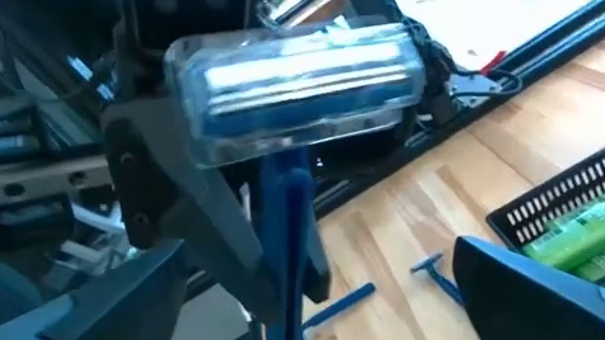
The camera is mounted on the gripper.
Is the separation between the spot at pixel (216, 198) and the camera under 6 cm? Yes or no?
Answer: no
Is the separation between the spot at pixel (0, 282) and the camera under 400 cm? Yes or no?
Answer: yes
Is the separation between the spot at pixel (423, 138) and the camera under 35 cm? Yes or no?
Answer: no
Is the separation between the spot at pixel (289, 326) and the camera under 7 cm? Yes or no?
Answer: no
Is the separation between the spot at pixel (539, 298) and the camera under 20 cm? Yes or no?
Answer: yes
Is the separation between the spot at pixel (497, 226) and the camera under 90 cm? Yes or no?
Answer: yes
